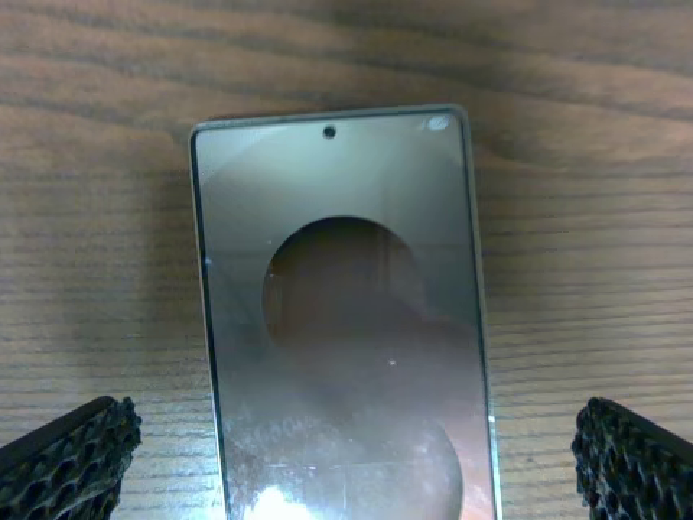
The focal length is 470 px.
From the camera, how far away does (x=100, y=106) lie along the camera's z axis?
0.13 metres

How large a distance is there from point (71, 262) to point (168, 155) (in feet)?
0.13

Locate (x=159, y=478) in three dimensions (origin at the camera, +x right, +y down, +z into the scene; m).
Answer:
(-0.053, 0.062, 0.133)

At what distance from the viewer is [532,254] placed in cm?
14.2

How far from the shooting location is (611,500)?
0.09m

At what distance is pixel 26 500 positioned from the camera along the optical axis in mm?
70

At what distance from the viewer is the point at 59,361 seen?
131mm

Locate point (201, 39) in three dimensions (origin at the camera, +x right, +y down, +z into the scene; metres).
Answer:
(-0.041, -0.062, 0.133)

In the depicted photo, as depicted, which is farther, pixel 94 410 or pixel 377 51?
pixel 377 51

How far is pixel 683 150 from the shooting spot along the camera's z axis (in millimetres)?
146

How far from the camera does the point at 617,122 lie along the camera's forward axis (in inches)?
5.66

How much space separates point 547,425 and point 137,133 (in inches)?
5.85

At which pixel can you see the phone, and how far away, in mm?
(341,289), 131 mm

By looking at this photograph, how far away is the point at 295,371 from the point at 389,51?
0.10 meters

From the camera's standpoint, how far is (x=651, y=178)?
14.5cm

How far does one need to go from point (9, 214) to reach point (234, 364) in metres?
0.07

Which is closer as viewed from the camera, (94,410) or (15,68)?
(94,410)
